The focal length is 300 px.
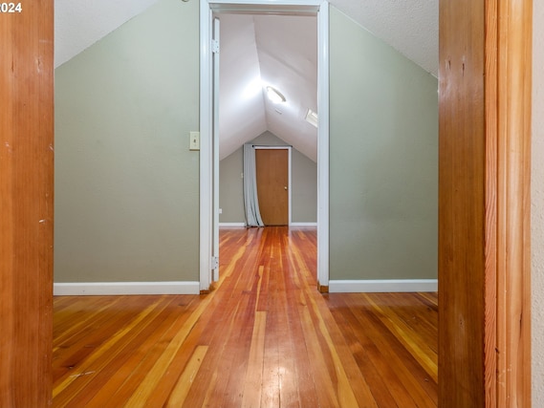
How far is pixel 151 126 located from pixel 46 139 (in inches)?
54.4

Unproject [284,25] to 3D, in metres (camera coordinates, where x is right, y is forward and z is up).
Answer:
(0.11, 2.52, 1.50)

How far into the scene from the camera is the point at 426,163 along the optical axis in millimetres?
1896

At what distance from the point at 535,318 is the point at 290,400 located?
0.67 meters

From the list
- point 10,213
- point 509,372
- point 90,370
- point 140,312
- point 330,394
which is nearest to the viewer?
point 509,372

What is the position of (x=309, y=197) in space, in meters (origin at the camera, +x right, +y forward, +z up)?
(0.83, 6.56, 0.15)

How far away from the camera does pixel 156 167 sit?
190 cm

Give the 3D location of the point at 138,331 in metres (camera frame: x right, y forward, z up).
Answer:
(-0.60, 1.37, -0.57)

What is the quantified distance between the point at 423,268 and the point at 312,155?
13.7 feet

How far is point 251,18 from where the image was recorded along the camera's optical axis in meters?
2.60

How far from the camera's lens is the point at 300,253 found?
329 centimetres

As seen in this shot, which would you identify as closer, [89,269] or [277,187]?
[89,269]

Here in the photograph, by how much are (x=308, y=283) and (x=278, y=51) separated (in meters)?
2.26

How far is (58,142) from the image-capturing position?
1878 mm

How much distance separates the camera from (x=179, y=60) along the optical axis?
1.89 meters

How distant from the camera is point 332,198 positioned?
1.91 metres

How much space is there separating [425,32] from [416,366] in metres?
1.71

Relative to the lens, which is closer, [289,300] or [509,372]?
[509,372]

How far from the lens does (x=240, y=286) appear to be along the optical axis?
2.05 meters

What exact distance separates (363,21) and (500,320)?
194cm

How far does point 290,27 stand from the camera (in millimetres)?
2488

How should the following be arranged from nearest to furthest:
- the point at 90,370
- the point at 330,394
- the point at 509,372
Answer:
the point at 509,372 → the point at 330,394 → the point at 90,370

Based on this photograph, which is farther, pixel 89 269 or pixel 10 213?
pixel 89 269
